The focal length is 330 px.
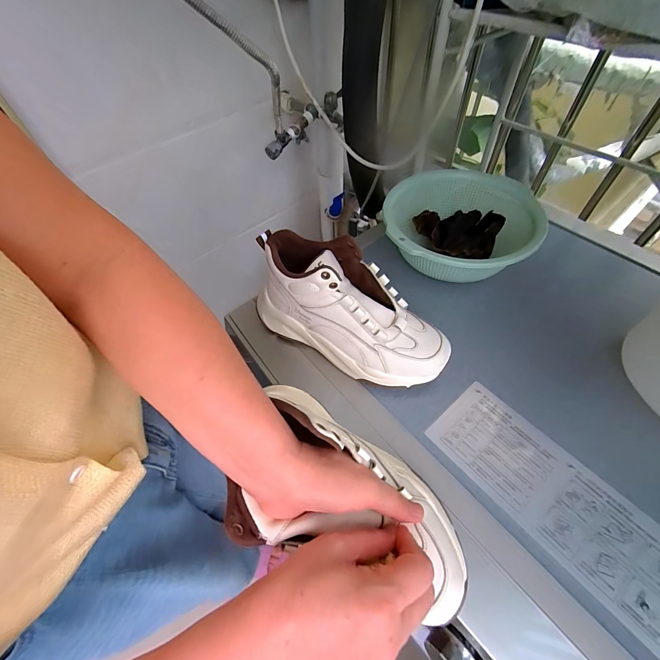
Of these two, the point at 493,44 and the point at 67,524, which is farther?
the point at 493,44

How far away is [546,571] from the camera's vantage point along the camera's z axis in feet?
0.970

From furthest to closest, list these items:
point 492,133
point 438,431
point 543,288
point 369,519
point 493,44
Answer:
point 493,44
point 492,133
point 543,288
point 438,431
point 369,519

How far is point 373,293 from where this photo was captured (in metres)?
0.409

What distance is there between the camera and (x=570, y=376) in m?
0.415

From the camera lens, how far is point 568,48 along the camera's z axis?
30.90 inches

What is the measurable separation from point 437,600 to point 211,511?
1.894ft

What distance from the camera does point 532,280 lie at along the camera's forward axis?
19.23 inches

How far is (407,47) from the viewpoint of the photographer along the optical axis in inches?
36.81

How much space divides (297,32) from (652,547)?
106.3 cm

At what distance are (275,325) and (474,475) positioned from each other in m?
0.293

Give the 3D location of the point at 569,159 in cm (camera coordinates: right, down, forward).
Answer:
(80.9, -57.4, 110.4)

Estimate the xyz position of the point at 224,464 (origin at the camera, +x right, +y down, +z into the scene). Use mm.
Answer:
(-79, 100, 245)

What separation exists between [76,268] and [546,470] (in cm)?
45.3

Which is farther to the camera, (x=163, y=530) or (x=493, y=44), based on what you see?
(x=493, y=44)

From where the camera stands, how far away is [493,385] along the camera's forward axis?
1.322ft

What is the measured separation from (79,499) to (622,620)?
0.442m

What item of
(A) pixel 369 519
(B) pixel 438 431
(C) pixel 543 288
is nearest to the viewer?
(A) pixel 369 519

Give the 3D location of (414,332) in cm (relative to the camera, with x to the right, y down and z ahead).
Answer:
(9.9, 0.3, 38.1)

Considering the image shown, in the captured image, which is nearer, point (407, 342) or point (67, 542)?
point (67, 542)

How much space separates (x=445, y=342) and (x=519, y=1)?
0.411 m

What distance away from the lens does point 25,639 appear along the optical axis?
0.870 ft

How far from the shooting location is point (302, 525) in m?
0.248
